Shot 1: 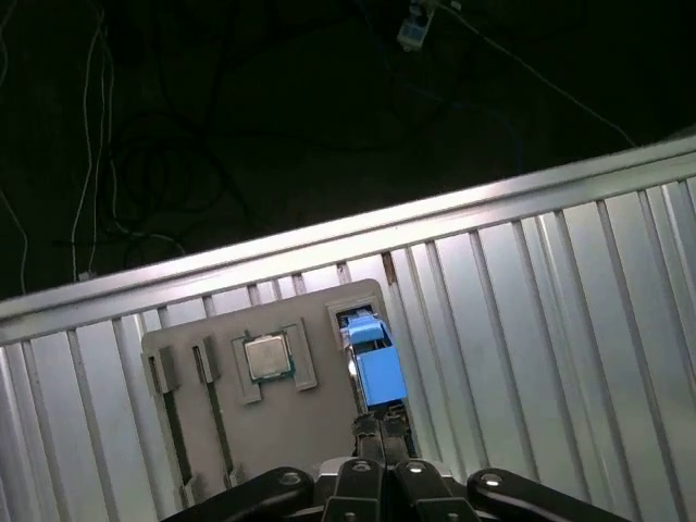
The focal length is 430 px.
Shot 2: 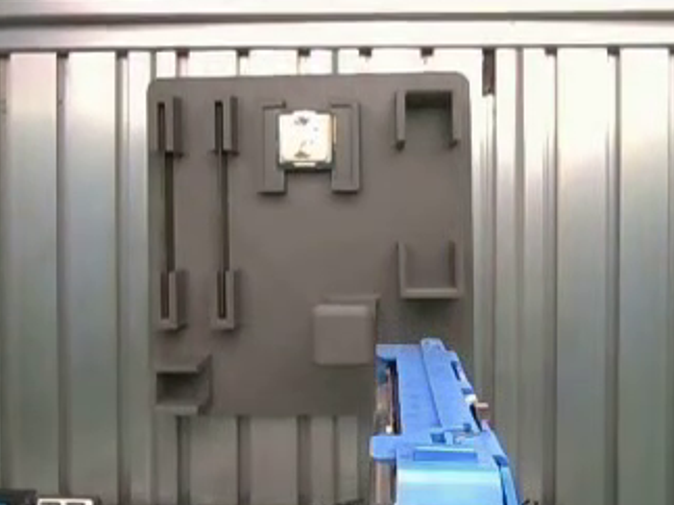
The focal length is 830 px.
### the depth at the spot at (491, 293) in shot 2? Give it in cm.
53.1

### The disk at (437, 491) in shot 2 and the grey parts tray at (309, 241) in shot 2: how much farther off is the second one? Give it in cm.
39.8

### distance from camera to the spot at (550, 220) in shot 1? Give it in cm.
38.1

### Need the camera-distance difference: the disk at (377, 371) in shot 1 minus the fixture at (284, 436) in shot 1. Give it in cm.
-14.6

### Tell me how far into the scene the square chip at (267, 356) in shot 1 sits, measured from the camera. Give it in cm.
35.1

